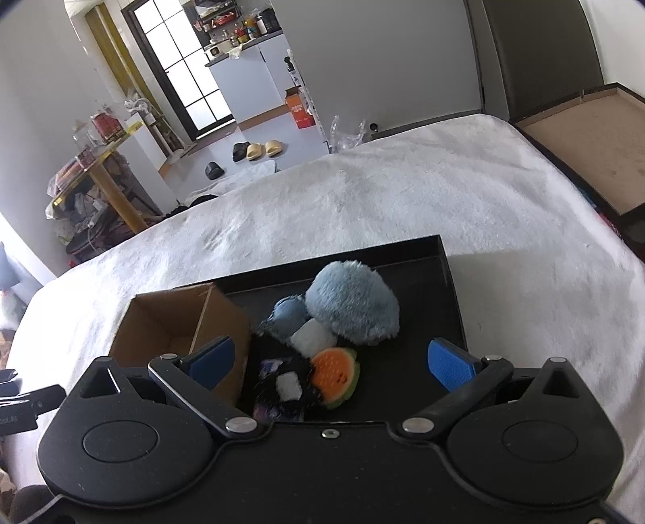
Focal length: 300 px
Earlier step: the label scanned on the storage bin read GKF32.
> how far between the small blue plush at (288,315) and the white plush ball at (313,337)
No need to be exact.
Straight line: 51 millimeters.
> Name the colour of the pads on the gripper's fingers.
Blue
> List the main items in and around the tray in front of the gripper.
Cardboard box, large fluffy blue plush, smaller blue plush, white plush, watermelon-slice plush, black patterned item
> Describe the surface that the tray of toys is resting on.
A bed-like surface with a white cover
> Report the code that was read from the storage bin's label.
GKF32
